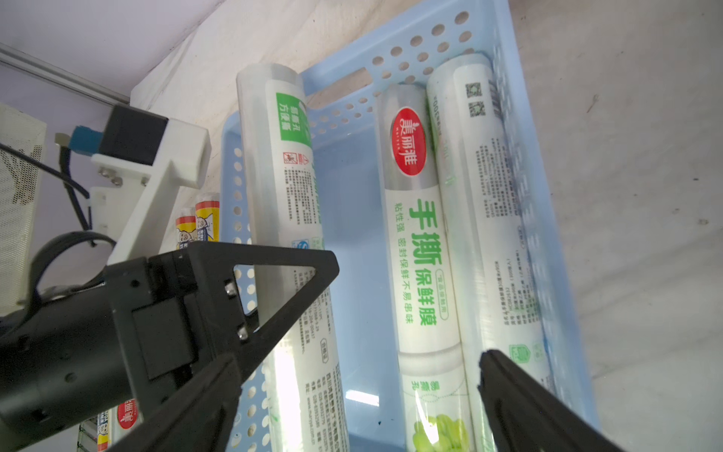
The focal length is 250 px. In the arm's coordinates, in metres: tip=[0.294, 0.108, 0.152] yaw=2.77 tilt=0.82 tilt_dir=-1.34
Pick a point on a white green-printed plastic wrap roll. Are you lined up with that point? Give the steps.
White green-printed plastic wrap roll: pixel (498, 305)
Going straight down, the gripper lands at: (428, 324)
Gap right in the image ≈ 0.043 m
Gap up in the image ≈ 0.014 m
Image right, in the arm's axes = (cos(yaw), sin(yaw)) = (cos(2.77), sin(2.77)) = (-0.932, 0.363)
Image up, in the arm's axes = (-sin(yaw), cos(yaw)) = (-0.363, -0.932)
Move = gap right * image right + gap up * image up = 0.043 * (-0.932, 0.363) + 0.014 * (-0.363, -0.932) = (-0.045, 0.003) m
New position = tip + move = (0.294, 0.108) + (-0.045, 0.003) = (0.249, 0.111) m
Length of the move = sqrt((-0.045)^2 + 0.003^2) = 0.045 m
Lined up (within 0.02 m)? 0.045 >= 0.02, so no
